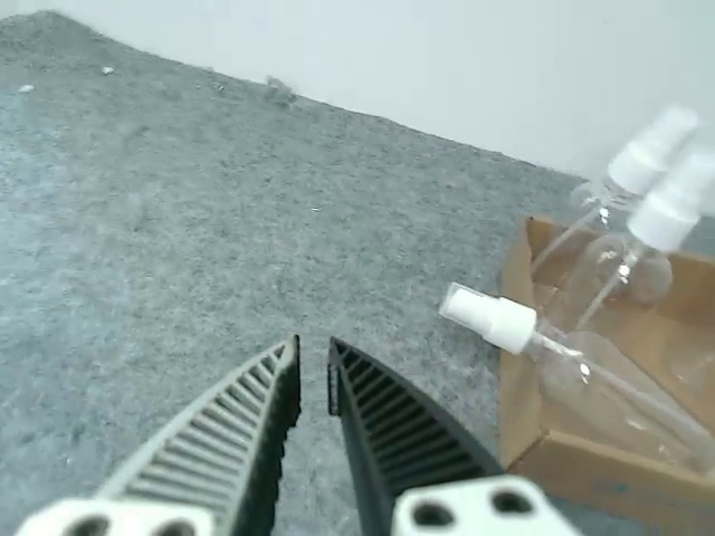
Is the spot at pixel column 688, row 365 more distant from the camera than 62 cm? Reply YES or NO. NO
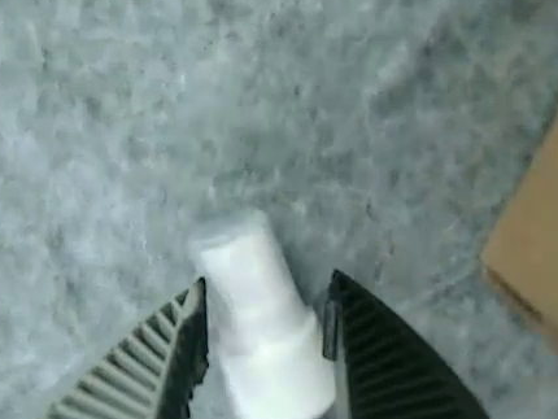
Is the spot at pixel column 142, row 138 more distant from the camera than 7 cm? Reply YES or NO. YES
